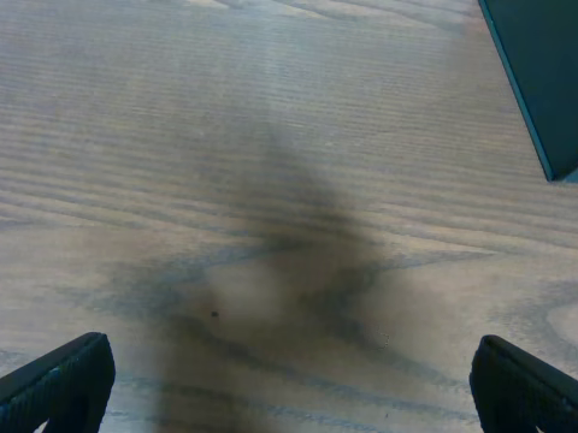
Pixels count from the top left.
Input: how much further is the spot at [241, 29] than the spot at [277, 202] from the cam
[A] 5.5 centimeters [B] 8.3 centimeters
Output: A
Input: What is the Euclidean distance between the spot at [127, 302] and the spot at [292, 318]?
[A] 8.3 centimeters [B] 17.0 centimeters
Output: A
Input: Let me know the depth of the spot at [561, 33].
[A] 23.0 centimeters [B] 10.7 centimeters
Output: A
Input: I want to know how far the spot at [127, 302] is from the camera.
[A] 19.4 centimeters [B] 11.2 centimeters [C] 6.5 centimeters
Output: A
